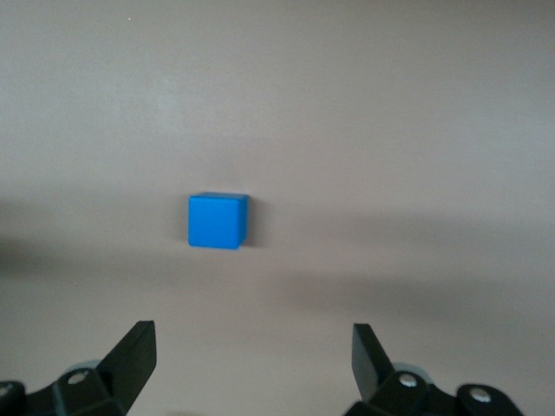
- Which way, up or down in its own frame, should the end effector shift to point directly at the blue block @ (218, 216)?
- Move up.
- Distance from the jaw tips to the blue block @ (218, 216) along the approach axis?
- Roughly 165 millimeters.
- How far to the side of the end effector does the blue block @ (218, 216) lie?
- 46 millimeters left, roughly.
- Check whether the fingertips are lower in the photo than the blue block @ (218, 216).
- Yes.
